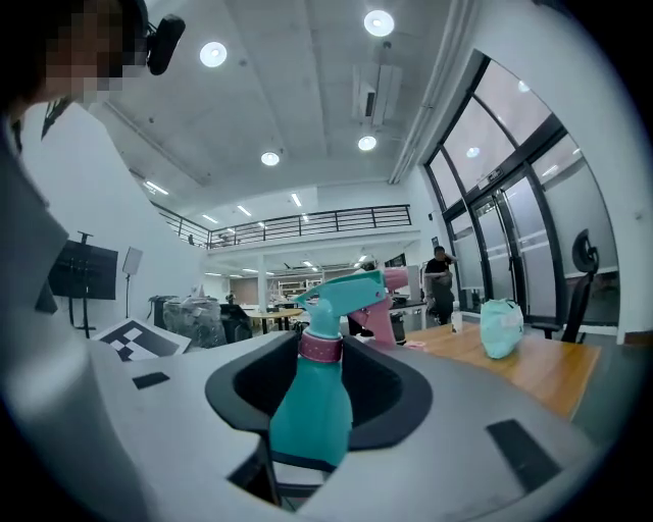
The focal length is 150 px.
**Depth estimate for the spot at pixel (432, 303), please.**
1.94 metres or so.

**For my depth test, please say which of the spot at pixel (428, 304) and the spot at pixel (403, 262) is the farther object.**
The spot at pixel (403, 262) is further away.

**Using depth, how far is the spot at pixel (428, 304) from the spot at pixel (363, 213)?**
Roughly 3.37 metres.

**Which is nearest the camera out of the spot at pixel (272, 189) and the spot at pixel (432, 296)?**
The spot at pixel (432, 296) is nearer.

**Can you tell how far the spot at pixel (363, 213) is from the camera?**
About 4.62 metres from the camera.

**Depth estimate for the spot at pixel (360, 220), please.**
Estimated at 4.61 metres.

